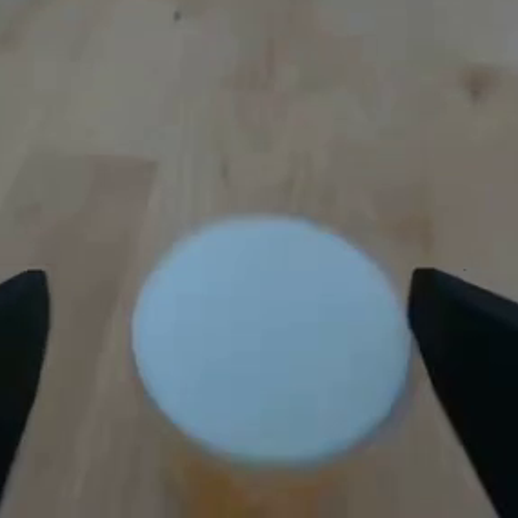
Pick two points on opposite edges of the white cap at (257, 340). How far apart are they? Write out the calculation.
Actual size ≈ 4.4 cm
Edge pixels: (133, 340), (409, 340)
Apparent size = 409 - 133 = 276 px
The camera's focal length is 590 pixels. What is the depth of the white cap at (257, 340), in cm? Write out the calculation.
Distance = focal length * actual size / apparent size = 590 * 4.4 / 276 = 9.4 cm
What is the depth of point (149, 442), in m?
0.14
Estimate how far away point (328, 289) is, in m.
0.10
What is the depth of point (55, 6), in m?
0.28
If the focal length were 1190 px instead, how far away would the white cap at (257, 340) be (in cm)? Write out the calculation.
Distance = focal length * actual size / apparent size = 1190 * 4.4 / 276 = 19.0 cm
